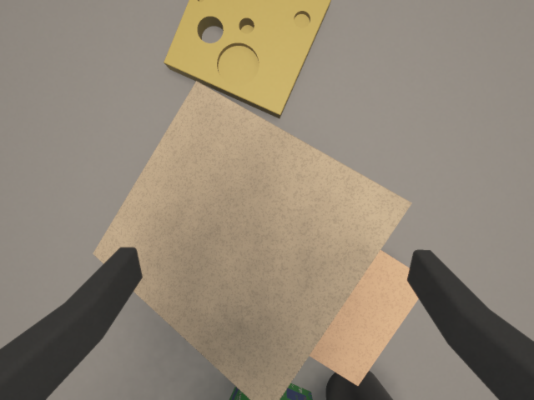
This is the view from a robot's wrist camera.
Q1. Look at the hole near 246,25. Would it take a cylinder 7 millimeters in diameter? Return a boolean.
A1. True

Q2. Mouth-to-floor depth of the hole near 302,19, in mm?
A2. ~5 millimeters.

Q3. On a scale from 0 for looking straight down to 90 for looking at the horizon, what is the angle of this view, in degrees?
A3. ~4°.

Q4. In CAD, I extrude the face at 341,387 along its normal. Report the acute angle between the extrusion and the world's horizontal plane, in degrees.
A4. ~7°.

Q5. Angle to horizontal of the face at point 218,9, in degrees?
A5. ~0°.

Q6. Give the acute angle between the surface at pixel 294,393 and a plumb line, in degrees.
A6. ~0°.

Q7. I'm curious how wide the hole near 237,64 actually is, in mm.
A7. ~37 millimeters.

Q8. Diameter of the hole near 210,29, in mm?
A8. ~23 millimeters.

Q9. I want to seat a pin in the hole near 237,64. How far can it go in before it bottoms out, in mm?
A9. ~6 millimeters.

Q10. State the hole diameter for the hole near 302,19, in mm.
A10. ~14 millimeters.

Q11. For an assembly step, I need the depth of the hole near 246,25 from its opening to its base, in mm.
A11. ~12 millimeters.

